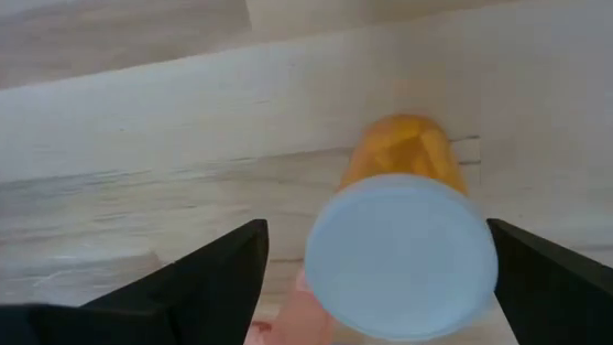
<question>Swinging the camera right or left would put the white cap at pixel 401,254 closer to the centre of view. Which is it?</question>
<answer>Right.</answer>
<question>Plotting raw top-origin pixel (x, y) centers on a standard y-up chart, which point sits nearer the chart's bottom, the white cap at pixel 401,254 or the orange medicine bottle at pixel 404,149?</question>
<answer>The orange medicine bottle.</answer>
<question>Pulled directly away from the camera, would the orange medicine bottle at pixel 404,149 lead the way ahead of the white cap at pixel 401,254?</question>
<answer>Yes.</answer>
